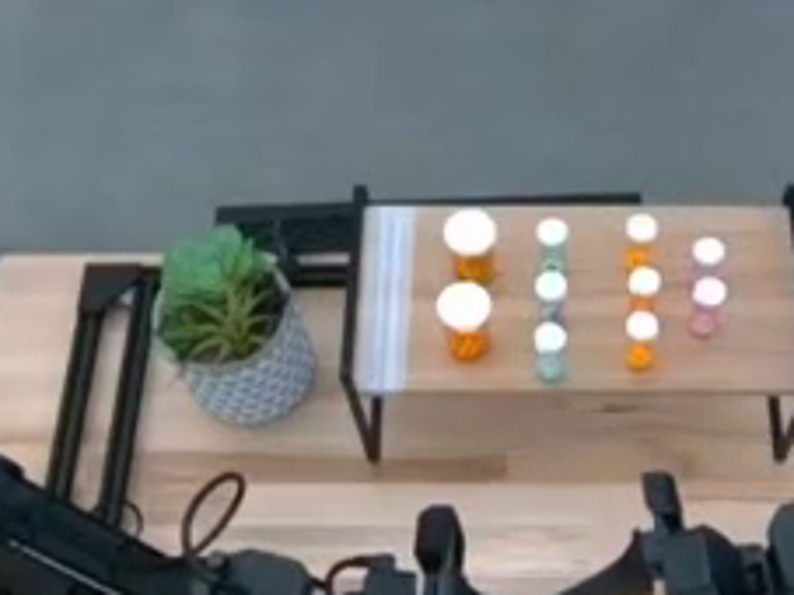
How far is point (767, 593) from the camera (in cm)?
69.5
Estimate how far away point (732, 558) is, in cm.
69.2
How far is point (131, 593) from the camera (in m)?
0.744
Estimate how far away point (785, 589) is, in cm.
69.5
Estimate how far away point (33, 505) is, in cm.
69.7
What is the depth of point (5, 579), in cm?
85.8
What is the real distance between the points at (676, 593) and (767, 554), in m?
0.087
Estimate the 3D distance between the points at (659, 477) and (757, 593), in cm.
10.1
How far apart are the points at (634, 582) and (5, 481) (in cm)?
40.5
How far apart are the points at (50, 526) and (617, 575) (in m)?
0.364
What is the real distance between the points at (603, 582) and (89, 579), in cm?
33.6
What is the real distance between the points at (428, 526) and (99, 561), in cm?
21.9
